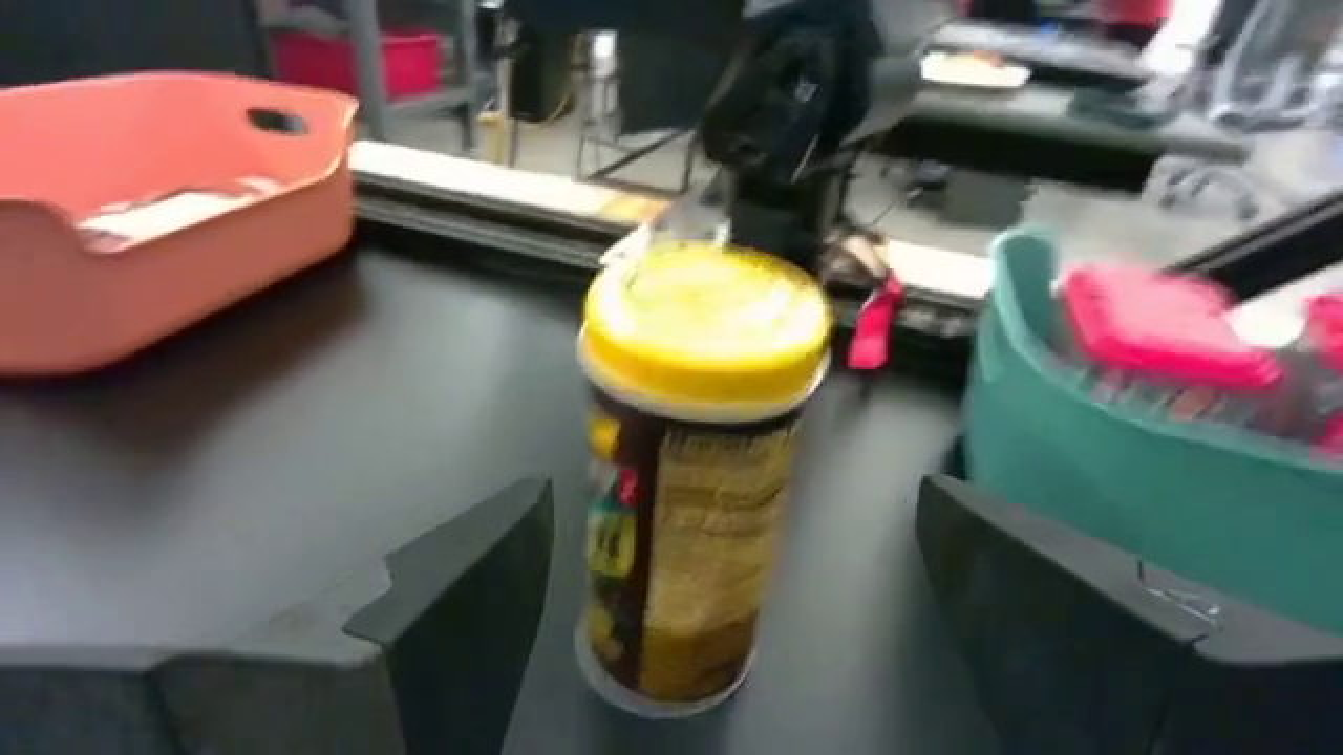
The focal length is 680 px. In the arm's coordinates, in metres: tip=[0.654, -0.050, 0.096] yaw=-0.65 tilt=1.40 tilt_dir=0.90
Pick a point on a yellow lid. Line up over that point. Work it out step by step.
Yellow lid: pixel (708, 321)
Spot straight below the gripper: below the picture
Gap right in the picture ≈ -0.007 m
Gap up in the picture ≈ 0.029 m
Picture right, in the arm's axes = (cos(yaw), sin(yaw)) = (cos(-0.65), sin(-0.65)) = (0.796, -0.605)
Picture up, in the arm's axes = (-sin(yaw), cos(yaw)) = (0.605, 0.796)
Move = gap right * picture right + gap up * picture up = -0.007 * (0.796, -0.605) + 0.029 * (0.605, 0.796) = (0.012, 0.027) m
New position = tip + move = (0.654, -0.050) + (0.012, 0.027) = (0.666, -0.023) m
Distance to move = sqrt(0.012^2 + 0.027^2) = 0.030 m
Already lined up (within 0.02 m)? 0.030 >= 0.02, so no
